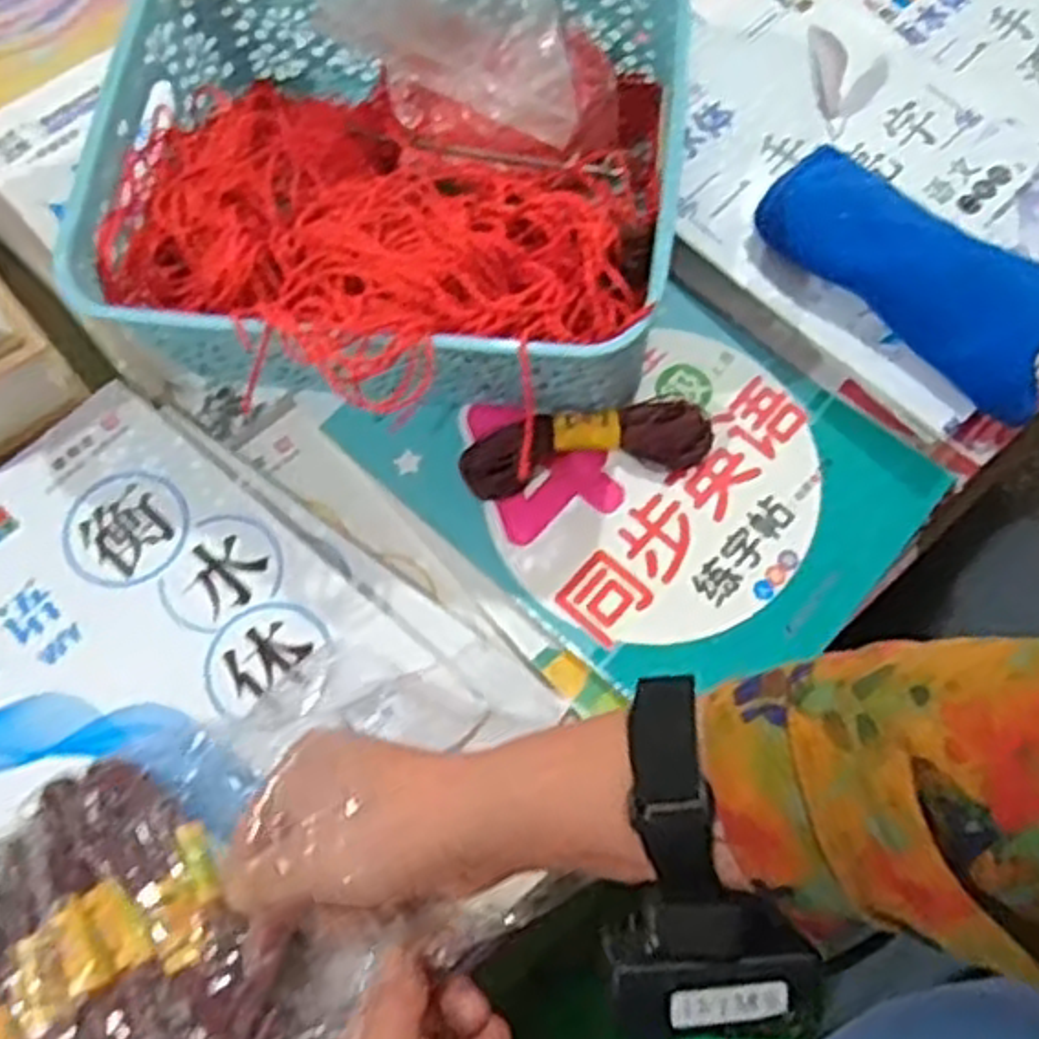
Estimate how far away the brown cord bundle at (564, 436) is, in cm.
53.4
